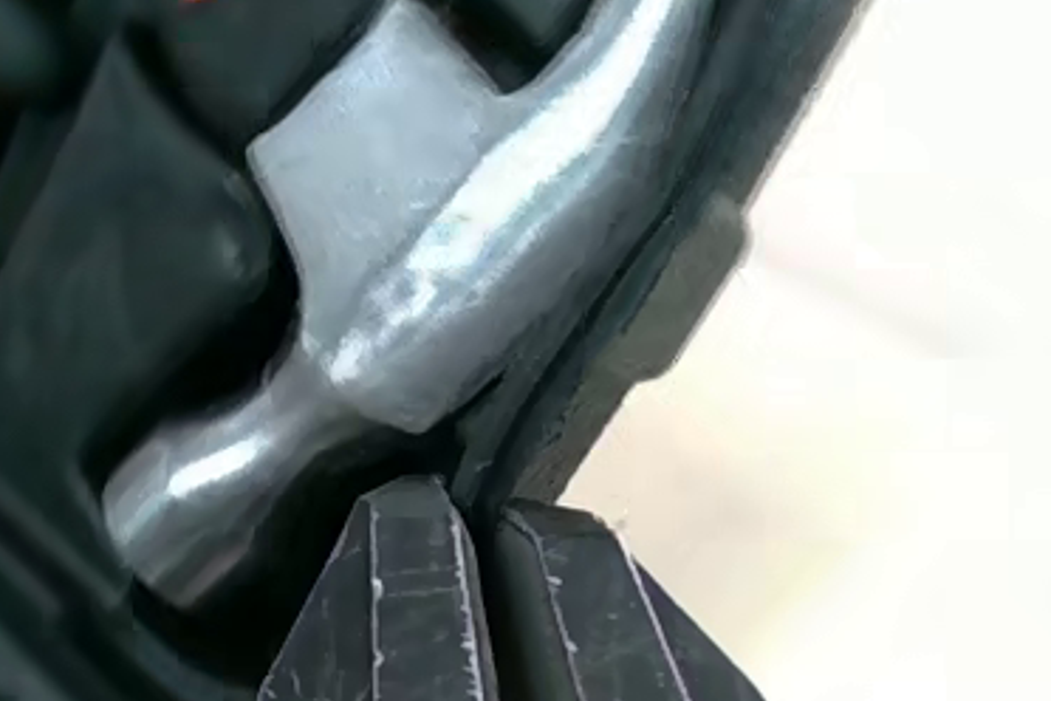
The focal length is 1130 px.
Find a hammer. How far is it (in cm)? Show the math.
Position in the image: (433, 272)
Endpoints: (319, 83), (572, 322)
Apparent span = √((572 - 319)² + (322 - 83)²) = 348 px
Physical span ≈ 2.6 cm
Depth = focal length · physical span / apparent span = 1130 · 2.6 / 348 = 8.4 cm
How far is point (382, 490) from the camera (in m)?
0.085
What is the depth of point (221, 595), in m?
0.100
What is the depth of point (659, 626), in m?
0.067
